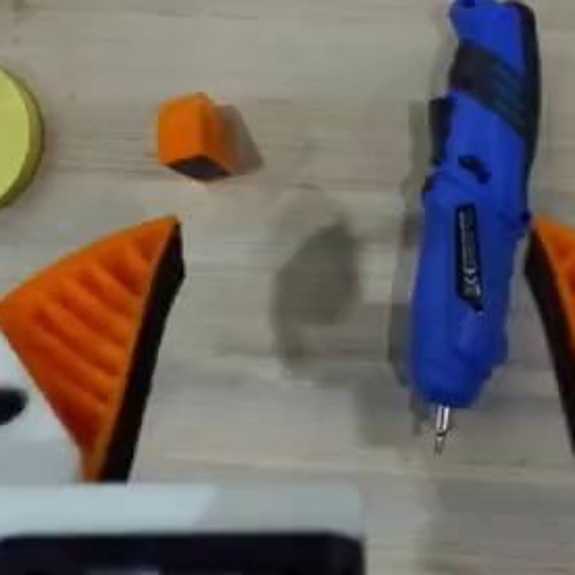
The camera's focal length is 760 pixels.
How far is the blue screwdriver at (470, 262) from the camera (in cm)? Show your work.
True span: about 20.5 cm
Endpoints: (458, 406), (494, 0)
Apparent span = sqrt((494 - 458)^2 + (406 - 0)^2) = 408 px
Distance from the camera = focal length * true span / apparent span = 760 * 20.5 / 408 = 38.2 cm
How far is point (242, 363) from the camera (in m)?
0.41
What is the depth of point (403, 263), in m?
0.42
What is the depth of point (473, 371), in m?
0.37
